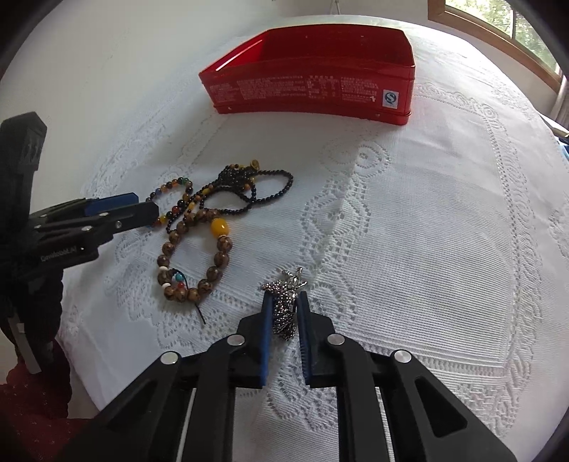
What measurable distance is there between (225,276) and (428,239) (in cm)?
14.4

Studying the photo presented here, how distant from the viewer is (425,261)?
4.73 inches

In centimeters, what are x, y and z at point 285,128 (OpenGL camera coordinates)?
(0.1, 11.7, -20.3)

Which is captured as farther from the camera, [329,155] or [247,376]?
[329,155]

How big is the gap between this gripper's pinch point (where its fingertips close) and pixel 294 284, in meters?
0.012

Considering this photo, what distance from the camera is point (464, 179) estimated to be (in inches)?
5.25

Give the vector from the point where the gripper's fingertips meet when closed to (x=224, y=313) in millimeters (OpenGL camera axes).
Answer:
(-41, -11, -9)

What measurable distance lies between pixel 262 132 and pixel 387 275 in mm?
182

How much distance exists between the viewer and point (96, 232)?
0.098 m

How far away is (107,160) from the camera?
0.324 meters

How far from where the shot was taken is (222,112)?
247 mm

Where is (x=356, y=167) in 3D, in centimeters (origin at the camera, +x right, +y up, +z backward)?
(5.8, 6.0, -16.2)

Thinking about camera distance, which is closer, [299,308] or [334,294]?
[299,308]

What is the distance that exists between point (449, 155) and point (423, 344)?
0.539ft

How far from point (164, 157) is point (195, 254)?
0.556ft

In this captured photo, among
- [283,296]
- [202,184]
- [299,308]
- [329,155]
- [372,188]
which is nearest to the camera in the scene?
[299,308]

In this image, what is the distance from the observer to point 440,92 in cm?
18.6

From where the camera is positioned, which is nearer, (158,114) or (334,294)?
(334,294)

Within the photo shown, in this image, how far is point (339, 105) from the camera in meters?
0.185

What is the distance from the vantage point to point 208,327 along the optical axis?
137mm

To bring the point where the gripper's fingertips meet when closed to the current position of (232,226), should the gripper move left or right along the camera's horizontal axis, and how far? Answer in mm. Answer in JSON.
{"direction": "left", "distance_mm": 40}

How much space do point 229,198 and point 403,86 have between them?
187 mm

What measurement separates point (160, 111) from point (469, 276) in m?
0.534

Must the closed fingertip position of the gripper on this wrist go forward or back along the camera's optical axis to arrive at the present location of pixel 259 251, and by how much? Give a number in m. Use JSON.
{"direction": "forward", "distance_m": 0.023}

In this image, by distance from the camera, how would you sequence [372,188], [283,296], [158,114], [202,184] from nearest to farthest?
[283,296] < [372,188] < [202,184] < [158,114]

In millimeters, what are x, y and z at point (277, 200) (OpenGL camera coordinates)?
(-4, 32, -166)

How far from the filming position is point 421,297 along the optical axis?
112 mm
